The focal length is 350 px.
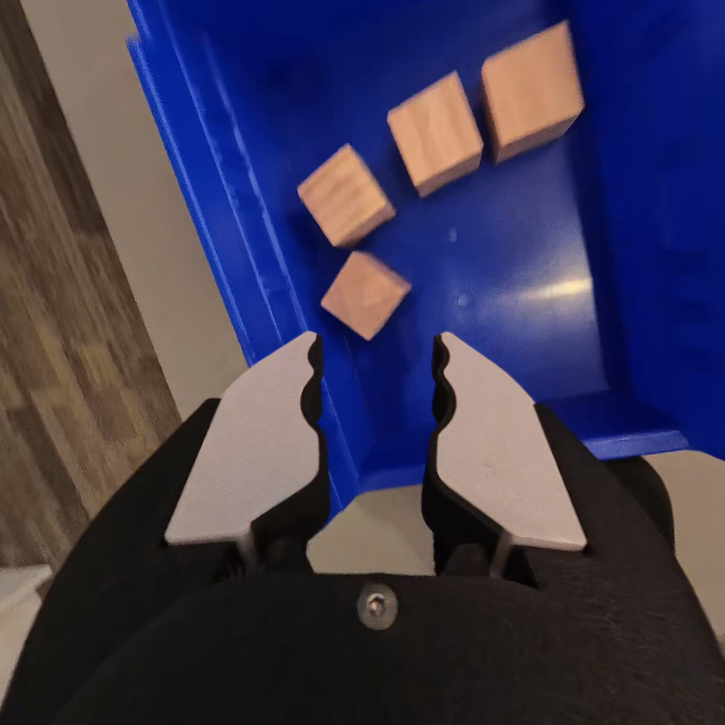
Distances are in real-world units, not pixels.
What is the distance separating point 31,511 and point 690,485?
2.262 m

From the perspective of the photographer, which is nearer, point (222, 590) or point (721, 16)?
point (222, 590)

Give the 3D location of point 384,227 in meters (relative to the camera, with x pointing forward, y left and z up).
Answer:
(0.239, -0.016, 0.092)

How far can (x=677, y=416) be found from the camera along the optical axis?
0.183 metres

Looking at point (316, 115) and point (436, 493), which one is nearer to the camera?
point (436, 493)

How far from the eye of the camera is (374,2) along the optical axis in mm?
199

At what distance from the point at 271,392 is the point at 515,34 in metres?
0.243

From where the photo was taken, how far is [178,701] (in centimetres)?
4.3

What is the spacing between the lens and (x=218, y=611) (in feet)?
0.164

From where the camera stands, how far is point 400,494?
294 mm

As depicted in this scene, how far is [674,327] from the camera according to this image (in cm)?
17.1

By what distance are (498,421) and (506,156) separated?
0.184 metres

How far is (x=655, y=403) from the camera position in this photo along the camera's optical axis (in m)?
0.201

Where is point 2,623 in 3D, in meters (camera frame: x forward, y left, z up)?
(1.664, 1.568, -1.146)

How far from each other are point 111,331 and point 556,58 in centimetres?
144.9

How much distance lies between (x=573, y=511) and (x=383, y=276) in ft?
0.546

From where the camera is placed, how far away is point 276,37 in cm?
20.5

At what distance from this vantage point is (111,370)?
1308mm

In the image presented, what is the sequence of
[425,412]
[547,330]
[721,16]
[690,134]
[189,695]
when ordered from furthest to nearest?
[425,412] > [547,330] > [690,134] > [721,16] > [189,695]

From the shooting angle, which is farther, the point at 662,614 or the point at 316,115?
the point at 316,115

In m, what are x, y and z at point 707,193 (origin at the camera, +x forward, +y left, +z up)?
(0.131, -0.138, 0.067)

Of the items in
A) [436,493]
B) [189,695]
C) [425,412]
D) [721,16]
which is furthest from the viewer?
[425,412]

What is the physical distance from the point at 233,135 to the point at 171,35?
1.73 inches
